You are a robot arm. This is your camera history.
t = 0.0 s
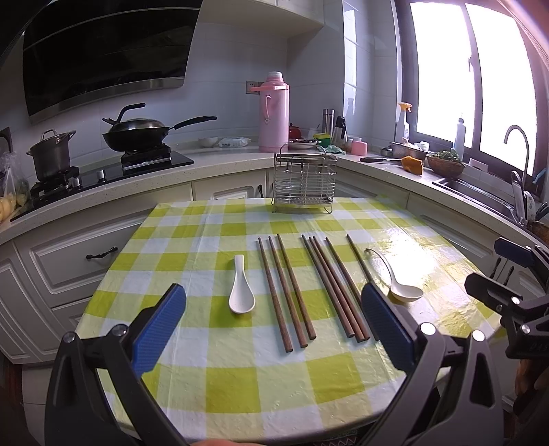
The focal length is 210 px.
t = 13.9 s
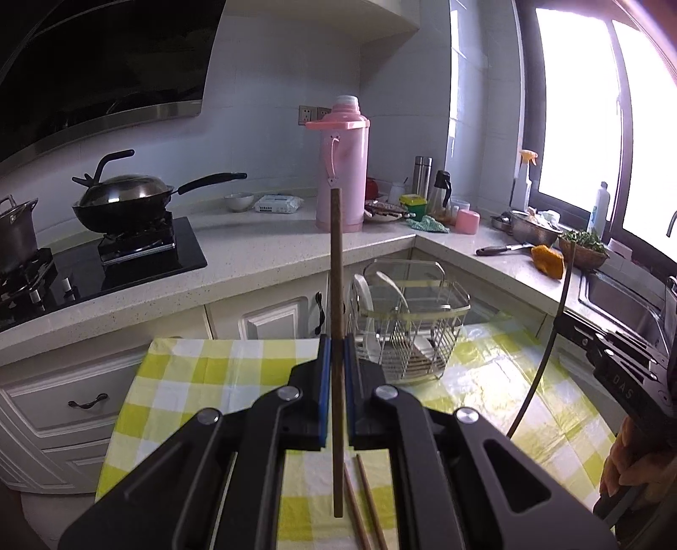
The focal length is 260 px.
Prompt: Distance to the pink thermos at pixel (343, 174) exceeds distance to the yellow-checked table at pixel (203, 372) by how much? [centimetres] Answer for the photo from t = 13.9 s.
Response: 25.9cm

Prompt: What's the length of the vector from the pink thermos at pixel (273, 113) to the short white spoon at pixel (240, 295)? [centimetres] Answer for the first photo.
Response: 76.7cm

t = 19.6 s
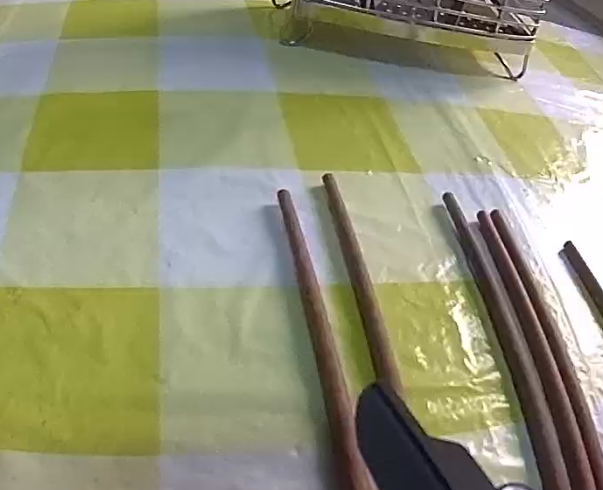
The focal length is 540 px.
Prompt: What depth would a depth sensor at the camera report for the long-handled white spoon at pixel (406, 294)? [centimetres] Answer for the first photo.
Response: 27.5cm

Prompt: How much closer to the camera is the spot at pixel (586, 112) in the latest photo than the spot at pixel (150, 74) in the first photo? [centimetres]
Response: 37.9cm

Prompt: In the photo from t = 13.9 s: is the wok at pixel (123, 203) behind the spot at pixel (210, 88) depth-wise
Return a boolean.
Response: False

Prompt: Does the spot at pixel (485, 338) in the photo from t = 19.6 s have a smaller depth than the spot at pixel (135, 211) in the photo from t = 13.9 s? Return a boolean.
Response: True

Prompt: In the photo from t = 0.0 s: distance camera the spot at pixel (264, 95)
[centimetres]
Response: 75.4cm

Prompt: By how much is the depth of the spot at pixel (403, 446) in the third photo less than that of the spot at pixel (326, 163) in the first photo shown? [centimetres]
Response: 38.9cm

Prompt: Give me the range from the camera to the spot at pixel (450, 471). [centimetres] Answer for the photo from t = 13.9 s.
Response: 5.7cm

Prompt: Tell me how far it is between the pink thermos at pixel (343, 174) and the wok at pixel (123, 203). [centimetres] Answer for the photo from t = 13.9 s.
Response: 53.3cm

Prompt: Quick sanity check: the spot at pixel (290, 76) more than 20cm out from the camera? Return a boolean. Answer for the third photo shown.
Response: True

